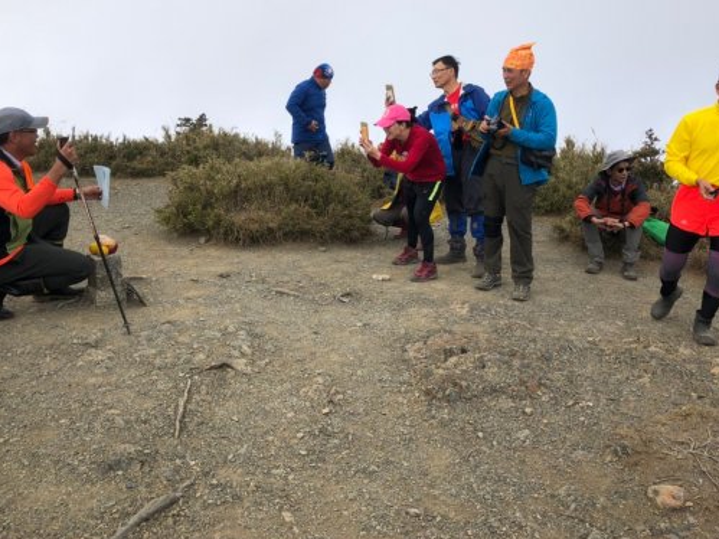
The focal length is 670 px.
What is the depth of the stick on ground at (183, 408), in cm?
357.9
